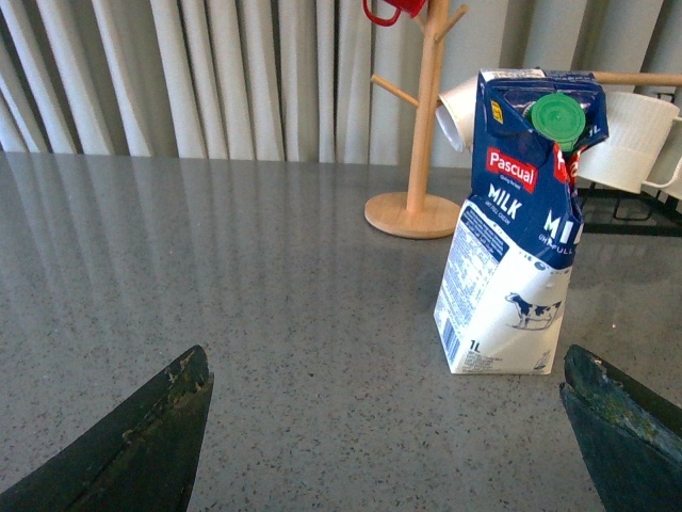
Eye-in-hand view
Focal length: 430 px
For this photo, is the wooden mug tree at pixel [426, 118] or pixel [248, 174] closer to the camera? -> wooden mug tree at pixel [426, 118]
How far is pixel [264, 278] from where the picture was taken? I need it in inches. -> 15.8
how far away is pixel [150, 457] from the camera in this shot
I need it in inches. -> 2.9
